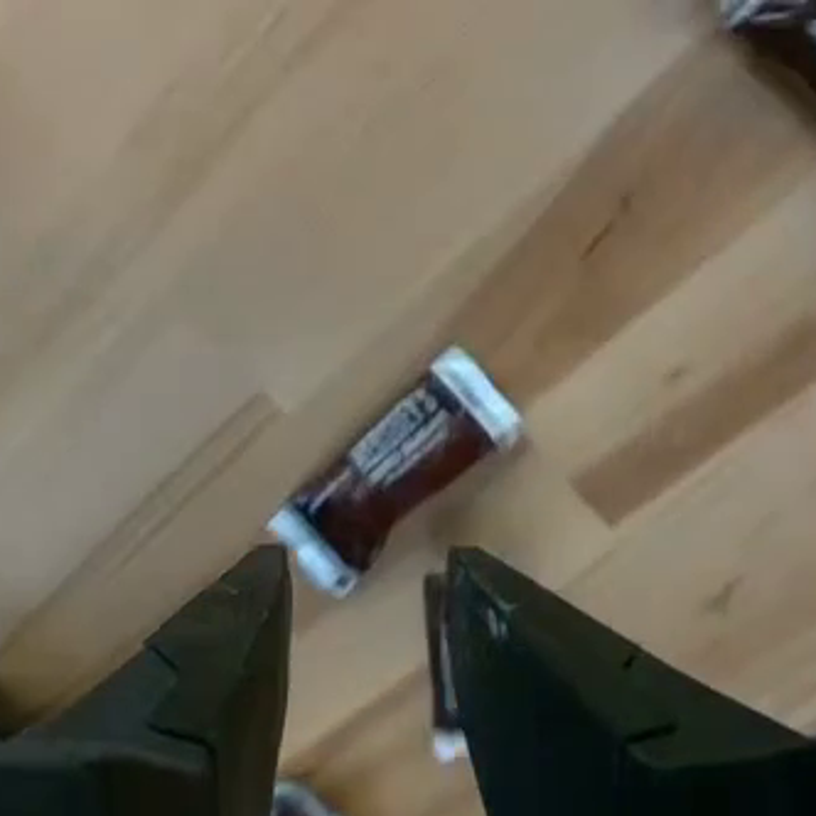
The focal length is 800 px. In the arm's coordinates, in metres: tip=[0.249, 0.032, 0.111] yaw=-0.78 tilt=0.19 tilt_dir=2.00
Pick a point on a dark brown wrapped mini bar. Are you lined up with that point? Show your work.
Dark brown wrapped mini bar: pixel (394, 475)
Where the gripper would land: (420, 395)
Gap right in the image: about -0.007 m
Gap up in the image: about -0.024 m
Image right, in the arm's axes = (cos(yaw), sin(yaw)) = (cos(-0.78), sin(-0.78)) = (0.711, -0.703)
Image up, in the arm's axes = (-sin(yaw), cos(yaw)) = (0.703, 0.711)
Move = gap right * image right + gap up * image up = -0.007 * (0.711, -0.703) + (-0.024) * (0.703, 0.711) = (-0.022, -0.012) m
Goal = tip + move = (0.249, 0.032) + (-0.022, -0.012) = (0.227, 0.020) m
Length of the move = sqrt((-0.022)^2 + (-0.012)^2) = 0.025 m
Lined up (within 0.02 m)? 0.025 >= 0.02, so no
